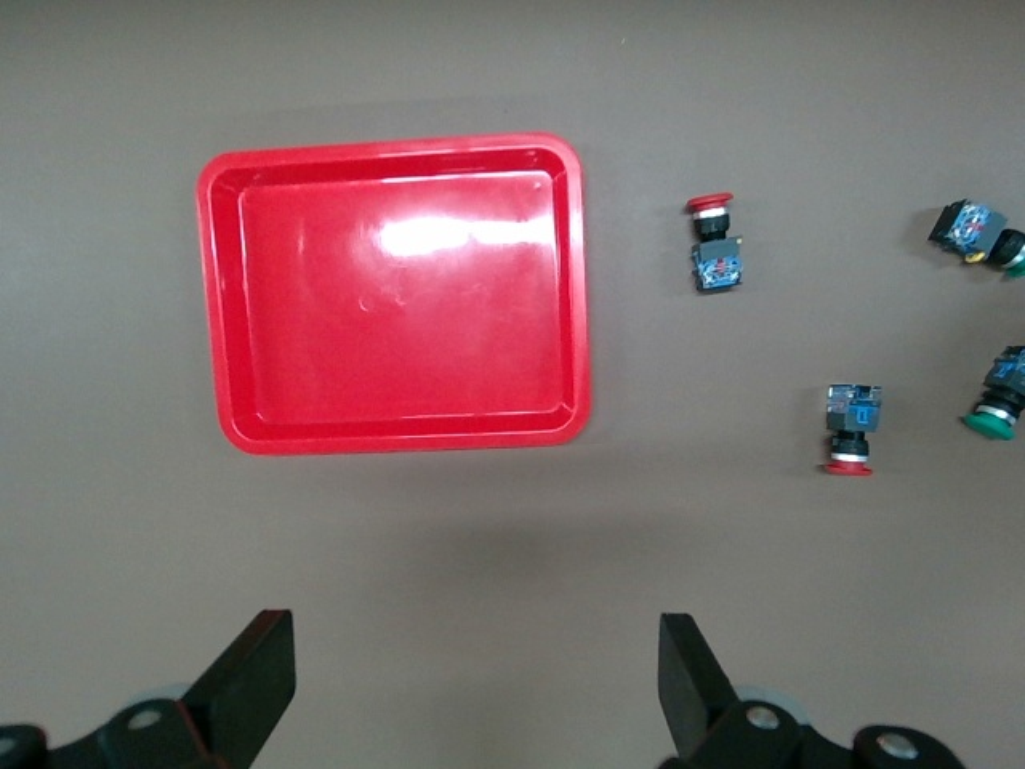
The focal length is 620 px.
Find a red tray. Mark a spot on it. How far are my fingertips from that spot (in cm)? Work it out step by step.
Where the fingertips would meet: pixel (478, 626), depth: about 16.4 cm
Red tray: pixel (225, 306), depth: about 54.3 cm
Forward = object depth - fingertip depth = 54.3 - 16.4 = 37.9 cm
Right of the fingertips: about -24.7 cm
Down from the fingertips: about -13.7 cm
Total distance = sqrt(forward^2 + right^2 + down^2) = sqrt(37.9^2 + (-24.7)^2 + (-13.7)^2) = 47.3 cm
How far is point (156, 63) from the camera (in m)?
0.54
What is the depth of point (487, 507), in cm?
57.7
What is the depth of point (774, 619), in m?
0.58
